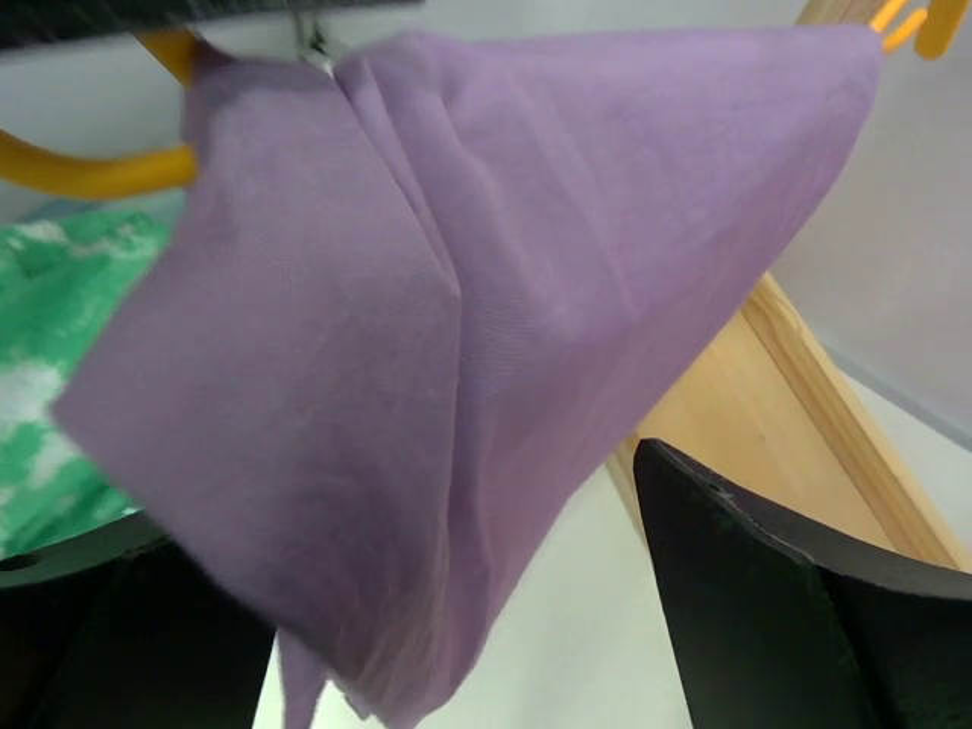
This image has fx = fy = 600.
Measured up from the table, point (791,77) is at 38 centimetres.
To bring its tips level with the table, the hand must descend 35 centimetres.
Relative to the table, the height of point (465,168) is 41 centimetres.
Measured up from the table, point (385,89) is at 42 centimetres.
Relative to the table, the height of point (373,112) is 42 centimetres.
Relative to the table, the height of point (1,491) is 6 centimetres.
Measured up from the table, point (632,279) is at 37 centimetres.
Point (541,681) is 0 centimetres above the table.
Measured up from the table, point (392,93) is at 42 centimetres.
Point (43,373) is 6 centimetres above the table.
